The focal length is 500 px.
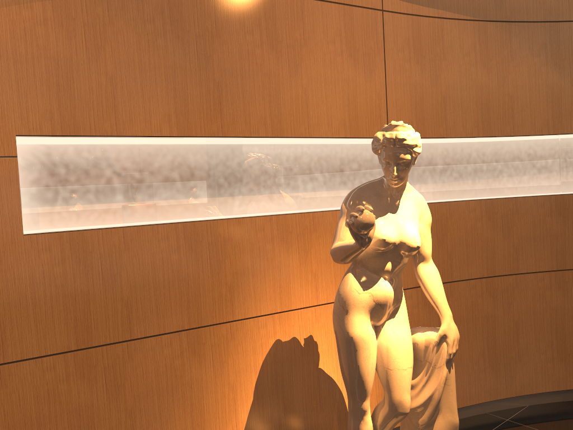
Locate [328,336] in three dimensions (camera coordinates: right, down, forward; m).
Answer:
(0.23, 0.68, 2.76)

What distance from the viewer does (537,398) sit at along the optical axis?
3.45 metres

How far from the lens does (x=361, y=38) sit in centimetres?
284

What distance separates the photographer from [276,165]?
8.52 ft

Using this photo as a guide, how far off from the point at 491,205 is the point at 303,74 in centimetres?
155

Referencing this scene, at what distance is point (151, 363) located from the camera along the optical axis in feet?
7.52

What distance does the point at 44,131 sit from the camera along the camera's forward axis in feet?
6.77

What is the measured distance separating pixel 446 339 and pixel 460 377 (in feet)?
4.03

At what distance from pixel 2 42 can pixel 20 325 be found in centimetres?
114

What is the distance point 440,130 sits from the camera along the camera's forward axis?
123 inches

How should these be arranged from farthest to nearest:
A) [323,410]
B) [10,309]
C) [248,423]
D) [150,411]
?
[323,410]
[248,423]
[150,411]
[10,309]

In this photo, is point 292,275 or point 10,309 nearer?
point 10,309

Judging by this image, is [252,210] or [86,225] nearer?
[86,225]

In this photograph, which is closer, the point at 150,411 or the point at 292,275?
the point at 150,411

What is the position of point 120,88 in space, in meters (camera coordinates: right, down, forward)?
(-0.74, -0.56, 2.21)

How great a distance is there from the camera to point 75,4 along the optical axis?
212 cm

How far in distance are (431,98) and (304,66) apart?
0.91m

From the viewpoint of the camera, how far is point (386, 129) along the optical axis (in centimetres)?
206

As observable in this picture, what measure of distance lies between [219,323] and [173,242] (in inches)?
18.6

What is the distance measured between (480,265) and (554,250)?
0.56 meters

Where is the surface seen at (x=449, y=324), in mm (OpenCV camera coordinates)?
(720, 483, 2192)

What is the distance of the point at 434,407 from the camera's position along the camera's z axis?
2197 mm

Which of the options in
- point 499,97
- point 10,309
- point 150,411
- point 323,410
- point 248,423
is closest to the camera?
point 10,309
